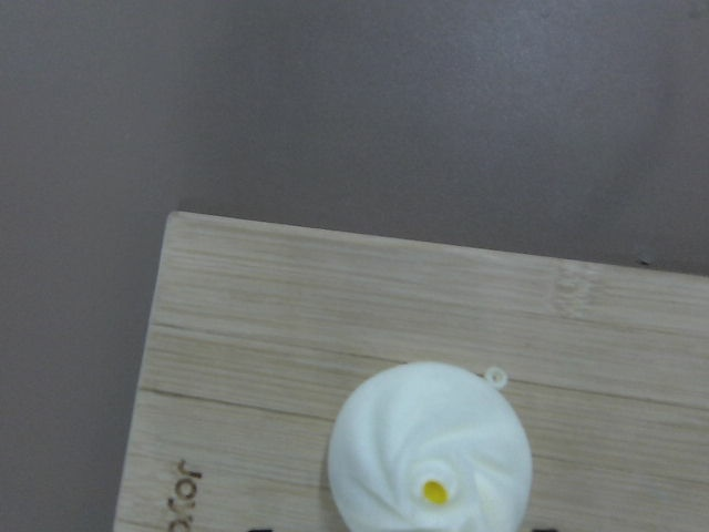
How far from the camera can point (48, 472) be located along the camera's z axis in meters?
0.219

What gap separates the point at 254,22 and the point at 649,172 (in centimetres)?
17.8

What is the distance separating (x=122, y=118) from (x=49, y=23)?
62 mm

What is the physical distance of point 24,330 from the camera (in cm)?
22.6

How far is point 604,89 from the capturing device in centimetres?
20.8

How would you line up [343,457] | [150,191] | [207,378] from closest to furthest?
[343,457] → [207,378] → [150,191]

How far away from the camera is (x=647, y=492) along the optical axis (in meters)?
0.177

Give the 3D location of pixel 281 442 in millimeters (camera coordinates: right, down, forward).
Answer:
(-27, 67, 191)

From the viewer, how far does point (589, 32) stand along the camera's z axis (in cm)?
21.1

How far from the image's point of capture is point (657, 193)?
20.2cm

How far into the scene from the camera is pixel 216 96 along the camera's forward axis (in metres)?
0.225

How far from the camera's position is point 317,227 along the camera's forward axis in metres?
0.215

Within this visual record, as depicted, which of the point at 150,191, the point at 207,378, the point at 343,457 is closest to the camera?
the point at 343,457

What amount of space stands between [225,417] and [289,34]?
0.163 meters

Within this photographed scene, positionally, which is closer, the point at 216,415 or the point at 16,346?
the point at 216,415

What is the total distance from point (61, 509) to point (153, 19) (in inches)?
8.60

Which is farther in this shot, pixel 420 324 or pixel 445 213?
pixel 445 213

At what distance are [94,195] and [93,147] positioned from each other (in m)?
0.022

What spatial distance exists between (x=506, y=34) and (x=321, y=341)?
0.148 metres

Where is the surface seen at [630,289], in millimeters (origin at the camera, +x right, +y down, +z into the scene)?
(100, 9, 185)

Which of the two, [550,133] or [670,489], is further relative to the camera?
[550,133]

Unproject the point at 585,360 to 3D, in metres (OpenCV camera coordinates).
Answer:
(0.083, 0.035, 0.184)

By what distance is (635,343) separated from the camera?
18.2 centimetres
